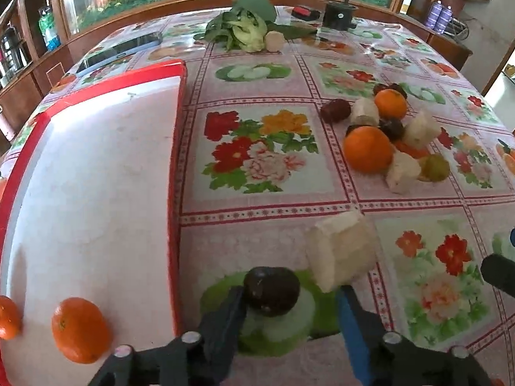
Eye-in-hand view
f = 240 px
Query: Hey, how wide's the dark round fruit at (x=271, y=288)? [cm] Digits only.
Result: 2.7
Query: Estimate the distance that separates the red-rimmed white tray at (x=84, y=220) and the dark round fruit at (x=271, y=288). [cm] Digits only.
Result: 14.6
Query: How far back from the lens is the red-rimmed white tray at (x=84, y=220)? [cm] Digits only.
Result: 12.7
